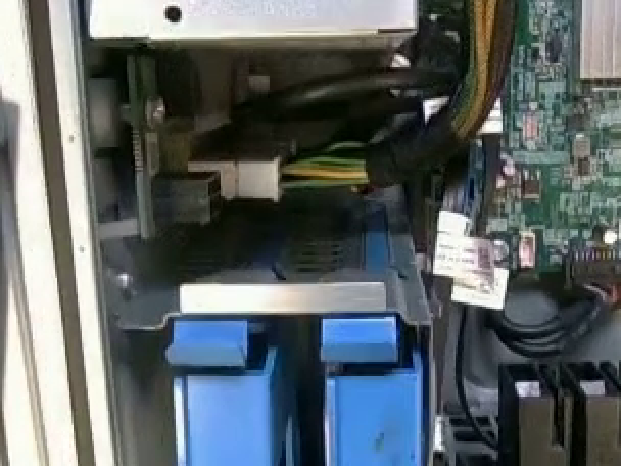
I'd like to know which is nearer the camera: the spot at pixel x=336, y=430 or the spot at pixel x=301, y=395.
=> the spot at pixel x=336, y=430
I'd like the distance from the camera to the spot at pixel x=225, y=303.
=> 6.9in
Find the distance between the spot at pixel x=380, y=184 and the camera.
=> 9.6in
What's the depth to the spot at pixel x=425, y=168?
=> 9.4in
